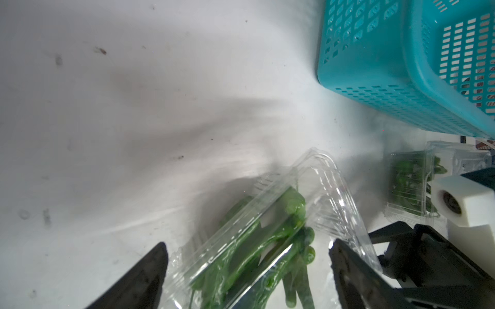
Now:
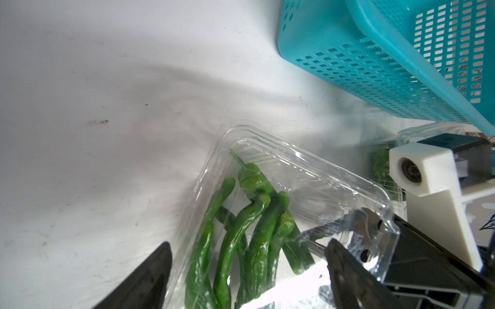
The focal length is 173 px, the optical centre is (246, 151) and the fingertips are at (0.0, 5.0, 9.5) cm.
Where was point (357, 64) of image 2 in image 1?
[398, 96]
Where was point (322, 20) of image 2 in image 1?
[372, 66]
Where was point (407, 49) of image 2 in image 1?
[454, 97]
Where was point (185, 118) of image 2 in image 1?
[242, 148]
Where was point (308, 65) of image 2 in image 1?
[346, 92]
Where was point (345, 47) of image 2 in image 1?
[390, 86]
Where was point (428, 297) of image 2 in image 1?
out of view
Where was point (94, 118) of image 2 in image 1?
[173, 155]
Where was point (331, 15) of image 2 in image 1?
[382, 64]
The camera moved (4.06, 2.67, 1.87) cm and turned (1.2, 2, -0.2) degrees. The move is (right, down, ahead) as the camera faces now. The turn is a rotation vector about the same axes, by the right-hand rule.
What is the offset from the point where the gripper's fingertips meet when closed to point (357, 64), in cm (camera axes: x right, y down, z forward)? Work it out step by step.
Match in image 1: (398, 96)
Lens distortion: small
Corrected for the turn = (398, 96) rotated by (-1.2, -2, 0.2) degrees = (387, 102)
Disparity in y = 102 - 64 = 38 px
Pixels from centre = 102 - 151 = -49 px
Depth = (focal length * move down - pixels from centre * move ahead) / disparity = (173 * 2.67 - (-49) * 1.87) / 38 = (461.91 - (-91.63)) / 38 = 553.54 / 38 = 14.6 cm
Right of the camera: about 9.4 cm
Down from the camera: about -6.9 cm
Offset = (right, down, depth) - fingertips = (9.4, -6.9, 14.6) - (0.0, 5.0, 9.5) = (9.4, -11.9, 5.1) cm
Between the fingers? no
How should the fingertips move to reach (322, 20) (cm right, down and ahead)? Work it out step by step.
Match in image 1: (372, 66)
Lens distortion: small
Corrected for the turn = (372, 66) rotated by (-1.2, -2, 0.2) degrees = (362, 73)
Disparity in y = 73 - 20 = 53 px
Pixels from centre = 73 - 151 = -78 px
Depth = (focal length * move down - pixels from centre * move ahead) / disparity = (173 * 2.67 - (-78) * 1.87) / 53 = (461.91 - (-145.86)) / 53 = 607.77 / 53 = 11.5 cm
Right of the camera: about 5.1 cm
Down from the camera: about -8.2 cm
Offset = (right, down, depth) - fingertips = (5.1, -8.2, 11.5) - (0.0, 5.0, 9.5) = (5.1, -13.2, 2.0) cm
Between the fingers? no
